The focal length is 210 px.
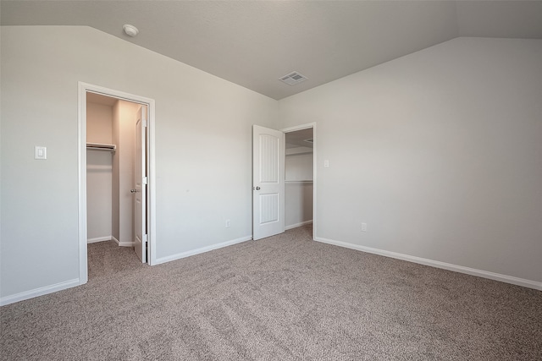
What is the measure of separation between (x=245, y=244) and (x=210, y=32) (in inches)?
114

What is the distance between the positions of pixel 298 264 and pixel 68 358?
2.10 metres

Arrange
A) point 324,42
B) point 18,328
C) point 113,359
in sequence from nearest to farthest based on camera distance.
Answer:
point 113,359, point 18,328, point 324,42

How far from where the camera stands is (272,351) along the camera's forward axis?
4.29ft

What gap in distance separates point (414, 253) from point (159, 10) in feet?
12.8

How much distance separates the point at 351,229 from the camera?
10.7 feet

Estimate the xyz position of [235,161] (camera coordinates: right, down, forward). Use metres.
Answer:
(-0.60, -0.33, 3.55)

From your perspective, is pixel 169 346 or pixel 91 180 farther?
pixel 91 180

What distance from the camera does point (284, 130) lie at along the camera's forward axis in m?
4.15

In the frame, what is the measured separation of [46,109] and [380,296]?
3537 mm

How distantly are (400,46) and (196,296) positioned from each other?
11.6 ft

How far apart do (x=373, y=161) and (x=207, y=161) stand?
2444 millimetres

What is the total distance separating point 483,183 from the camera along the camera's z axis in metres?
2.28

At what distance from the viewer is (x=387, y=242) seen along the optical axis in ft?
9.61

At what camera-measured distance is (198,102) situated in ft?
10.0

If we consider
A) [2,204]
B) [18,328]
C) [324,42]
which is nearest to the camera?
[18,328]

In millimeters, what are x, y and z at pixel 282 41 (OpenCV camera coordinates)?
(131, -1604, 2428)

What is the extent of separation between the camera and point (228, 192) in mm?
3463

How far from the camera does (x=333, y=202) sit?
137 inches

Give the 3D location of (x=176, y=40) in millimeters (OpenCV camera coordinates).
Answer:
(-1069, -1592, 2395)

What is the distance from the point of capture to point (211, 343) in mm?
1373

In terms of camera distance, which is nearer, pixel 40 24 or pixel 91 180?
pixel 40 24

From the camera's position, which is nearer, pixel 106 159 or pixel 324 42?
pixel 324 42
